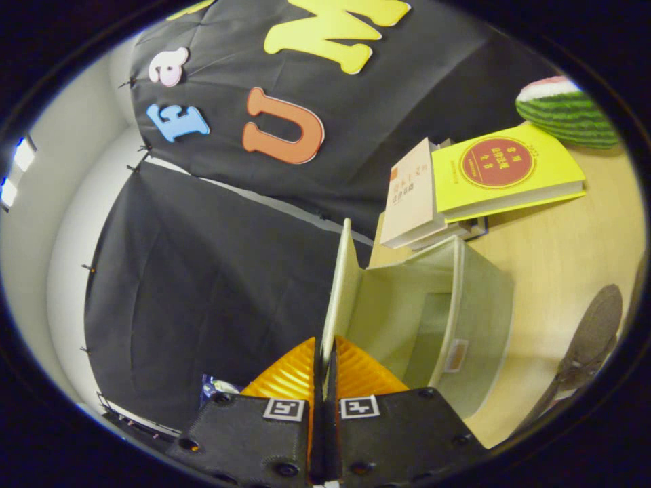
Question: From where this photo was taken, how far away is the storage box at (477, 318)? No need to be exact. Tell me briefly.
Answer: About 7 inches.

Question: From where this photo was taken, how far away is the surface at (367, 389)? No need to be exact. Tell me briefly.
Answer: About 3 inches.

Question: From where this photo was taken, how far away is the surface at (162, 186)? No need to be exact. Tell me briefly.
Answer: About 39 inches.

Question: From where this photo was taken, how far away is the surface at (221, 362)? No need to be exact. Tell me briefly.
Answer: About 32 inches.

